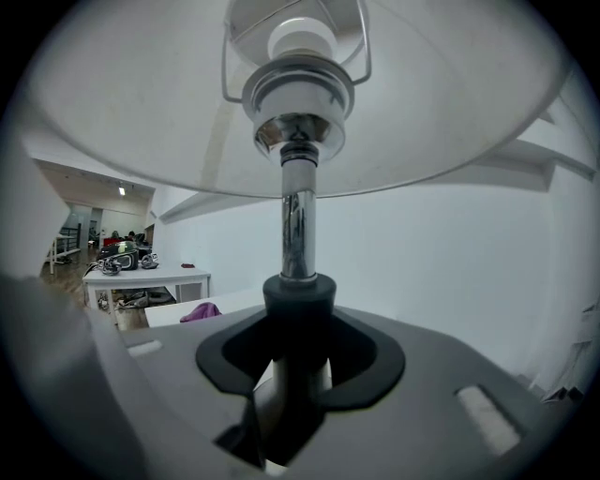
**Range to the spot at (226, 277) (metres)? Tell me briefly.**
The spot at (226, 277) sits about 0.974 m away.

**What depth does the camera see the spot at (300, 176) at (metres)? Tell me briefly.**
It's roughly 0.074 m from the lens.

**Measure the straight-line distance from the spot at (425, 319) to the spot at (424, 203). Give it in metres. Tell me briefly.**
~0.457 m

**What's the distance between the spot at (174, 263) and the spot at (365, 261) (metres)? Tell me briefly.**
roughly 1.863 m

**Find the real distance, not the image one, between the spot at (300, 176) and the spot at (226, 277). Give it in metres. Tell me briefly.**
Around 1.123 m, point to point.

